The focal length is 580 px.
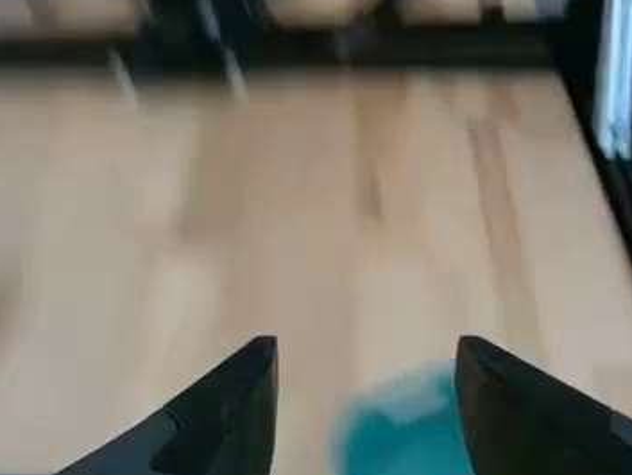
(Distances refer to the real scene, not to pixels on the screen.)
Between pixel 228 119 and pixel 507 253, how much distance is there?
267 millimetres

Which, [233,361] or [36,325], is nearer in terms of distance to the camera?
[233,361]

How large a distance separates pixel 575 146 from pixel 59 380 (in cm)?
42.7

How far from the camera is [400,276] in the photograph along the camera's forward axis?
1.313 ft

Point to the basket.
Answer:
(405, 449)

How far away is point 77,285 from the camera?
0.406 meters

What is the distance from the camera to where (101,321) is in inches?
15.21

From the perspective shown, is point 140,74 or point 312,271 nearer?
point 312,271

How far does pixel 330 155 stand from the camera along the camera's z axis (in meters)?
0.485

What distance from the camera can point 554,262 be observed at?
0.404m

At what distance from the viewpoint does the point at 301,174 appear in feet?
1.542

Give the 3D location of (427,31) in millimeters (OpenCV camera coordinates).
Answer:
(106, -197, 563)

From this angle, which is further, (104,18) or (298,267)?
(104,18)

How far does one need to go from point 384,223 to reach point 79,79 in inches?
13.63

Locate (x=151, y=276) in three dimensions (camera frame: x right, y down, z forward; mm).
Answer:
(-117, 28, 409)

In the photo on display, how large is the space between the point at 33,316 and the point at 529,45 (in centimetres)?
47.9

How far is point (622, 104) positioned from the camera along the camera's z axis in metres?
0.468

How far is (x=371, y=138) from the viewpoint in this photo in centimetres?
49.5
